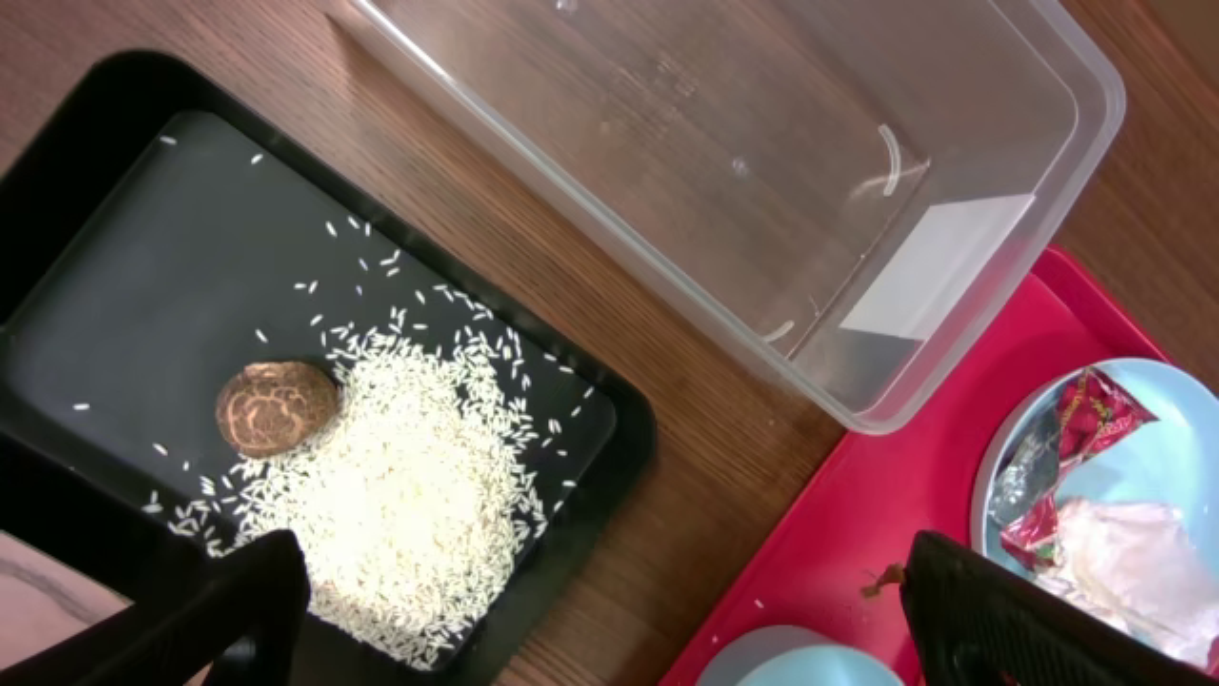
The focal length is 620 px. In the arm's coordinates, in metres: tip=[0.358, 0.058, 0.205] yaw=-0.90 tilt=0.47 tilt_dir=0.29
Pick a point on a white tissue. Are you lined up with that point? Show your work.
White tissue: pixel (1128, 572)
Where the gripper would land: (526, 404)
Offset right in the picture ≈ 0.315 m
Offset up in the picture ≈ -0.088 m
Picture right, in the arm's axes = (cos(yaw), sin(yaw)) = (cos(-0.90), sin(-0.90)) = (0.622, -0.783)
Picture up, in the arm's axes = (-sin(yaw), cos(yaw)) = (0.783, 0.622)
Move = offset right × picture right + offset up × picture up = 0.315 × (0.622, -0.783) + (-0.088) × (0.783, 0.622) = (0.127, -0.301) m
New position = tip + move = (0.358, 0.058) + (0.127, -0.301) = (0.485, -0.243) m
Distance to move = √(0.127² + (-0.301)²) = 0.327 m
Lined up (within 0.02 m)? 0.327 ≥ 0.02, so no
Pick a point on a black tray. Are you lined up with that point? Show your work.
Black tray: pixel (172, 239)
Where the gripper would land: (526, 404)
Offset right in the picture ≈ -0.159 m
Offset up in the picture ≈ 0.075 m
Picture right, in the arm's axes = (cos(yaw), sin(yaw)) = (cos(-0.90), sin(-0.90)) = (0.622, -0.783)
Picture up, in the arm's axes = (-sin(yaw), cos(yaw)) = (0.783, 0.622)
Move = offset right × picture right + offset up × picture up = -0.159 × (0.622, -0.783) + 0.075 × (0.783, 0.622) = (-0.040, 0.171) m
New position = tip + move = (0.358, 0.058) + (-0.040, 0.171) = (0.318, 0.229) m
Distance to move = √((-0.040)² + 0.171²) = 0.176 m
Lined up (within 0.02 m)? 0.176 ≥ 0.02, so no
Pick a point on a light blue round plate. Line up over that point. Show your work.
Light blue round plate: pixel (1157, 467)
Where the gripper would land: (526, 404)
Offset right in the picture ≈ 0.382 m
Offset up in the picture ≈ -0.043 m
Picture right, in the arm's axes = (cos(yaw), sin(yaw)) = (cos(-0.90), sin(-0.90)) = (0.622, -0.783)
Picture up, in the arm's axes = (-sin(yaw), cos(yaw)) = (0.783, 0.622)
Move = offset right × picture right + offset up × picture up = 0.382 × (0.622, -0.783) + (-0.043) × (0.783, 0.622) = (0.204, -0.326) m
New position = tip + move = (0.358, 0.058) + (0.204, -0.326) = (0.562, -0.268) m
Distance to move = √(0.204² + (-0.326)²) = 0.385 m
Lined up already (within 0.02 m)? 0.385 ≥ 0.02, so no
